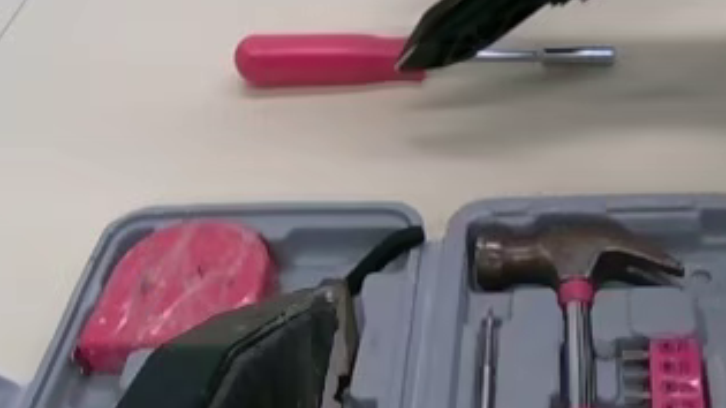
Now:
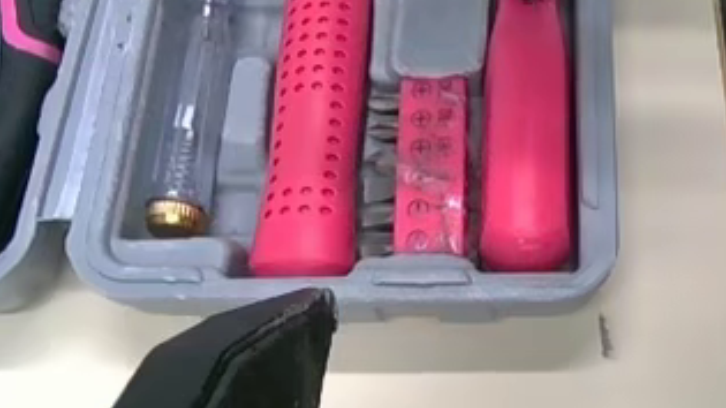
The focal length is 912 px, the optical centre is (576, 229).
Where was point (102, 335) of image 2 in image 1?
out of view
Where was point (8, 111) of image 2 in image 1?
out of view
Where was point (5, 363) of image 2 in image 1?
out of view
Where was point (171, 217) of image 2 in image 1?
out of view
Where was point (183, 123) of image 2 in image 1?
out of view
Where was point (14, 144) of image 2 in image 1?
out of view
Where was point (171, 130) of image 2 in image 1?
out of view
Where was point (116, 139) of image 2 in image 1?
out of view
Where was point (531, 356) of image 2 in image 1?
out of view
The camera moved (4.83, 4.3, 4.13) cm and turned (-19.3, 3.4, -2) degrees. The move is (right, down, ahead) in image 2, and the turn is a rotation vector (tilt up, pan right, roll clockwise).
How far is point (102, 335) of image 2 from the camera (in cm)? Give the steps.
Match in image 1: out of view, so can't triangulate
Estimated depth: about 20.7 cm
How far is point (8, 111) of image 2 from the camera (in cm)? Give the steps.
Match in image 1: out of view, so can't triangulate
Estimated depth: about 20.7 cm
